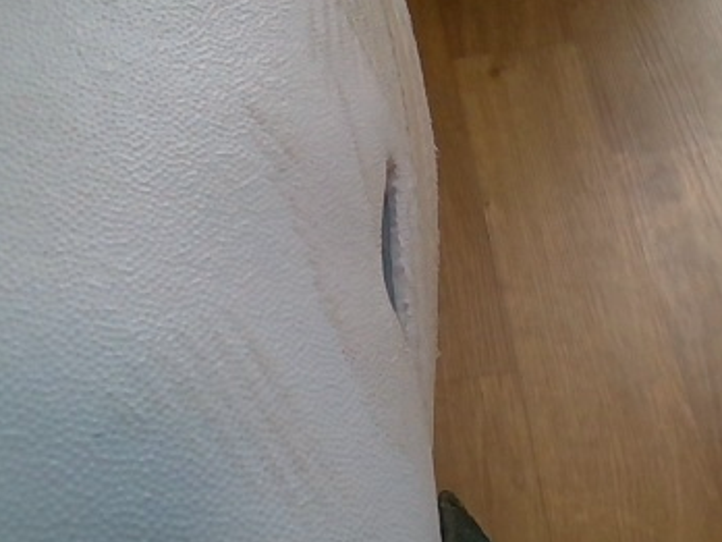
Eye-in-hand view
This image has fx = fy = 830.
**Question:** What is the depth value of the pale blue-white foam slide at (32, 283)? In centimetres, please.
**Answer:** approx. 6.0 cm

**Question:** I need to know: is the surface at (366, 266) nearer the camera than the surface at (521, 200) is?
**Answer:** yes

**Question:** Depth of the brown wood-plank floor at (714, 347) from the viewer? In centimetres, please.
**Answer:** approx. 54.2 cm

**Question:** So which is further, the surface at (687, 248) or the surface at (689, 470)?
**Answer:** the surface at (687, 248)

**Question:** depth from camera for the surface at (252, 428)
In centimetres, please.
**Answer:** approx. 6.3 cm

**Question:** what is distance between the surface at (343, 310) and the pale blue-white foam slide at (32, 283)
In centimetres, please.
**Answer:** approx. 2.7 cm

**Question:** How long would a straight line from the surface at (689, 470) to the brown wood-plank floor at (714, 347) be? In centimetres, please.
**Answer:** approx. 8.8 cm

